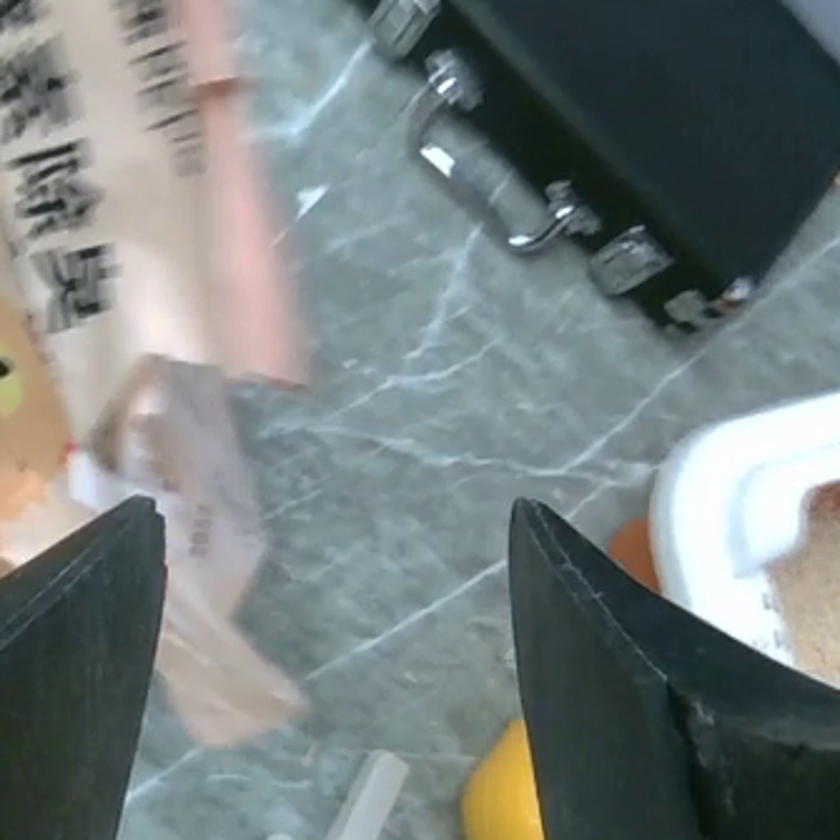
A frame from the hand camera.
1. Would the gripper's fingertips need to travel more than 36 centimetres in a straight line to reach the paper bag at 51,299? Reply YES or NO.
NO
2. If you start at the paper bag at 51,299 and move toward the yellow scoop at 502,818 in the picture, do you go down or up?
down
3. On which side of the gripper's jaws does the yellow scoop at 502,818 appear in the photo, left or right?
right
